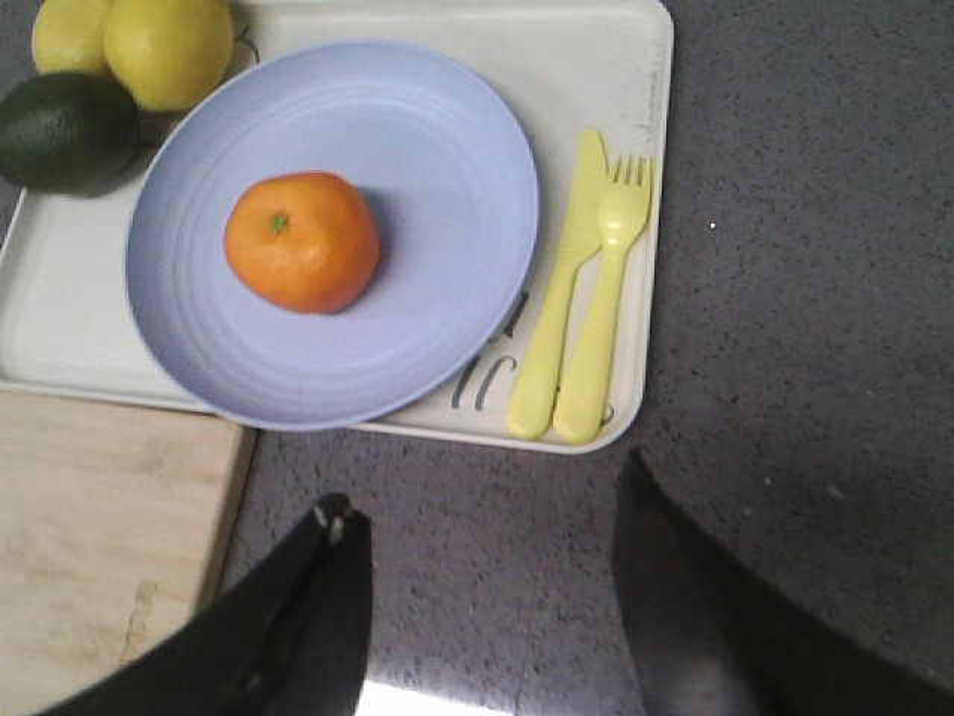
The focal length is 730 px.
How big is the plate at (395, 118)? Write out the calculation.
True span ≈ 21.9 cm
Edges: (181, 385), (485, 82)
Span in the image = √((485 − 181)² + (385 − 82)²) = 429 px
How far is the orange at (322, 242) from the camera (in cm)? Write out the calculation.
True span ≈ 7.3 cm
Edges: (224, 242), (379, 242)
Span in the image = 379 − 224 = 155 px
Distance = focal length × true span ÷ span in the image = 730 × 7.3 ÷ 155 = 34.4 cm
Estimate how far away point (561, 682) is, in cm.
31.8
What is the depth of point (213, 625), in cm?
7.7
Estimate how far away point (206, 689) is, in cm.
6.5
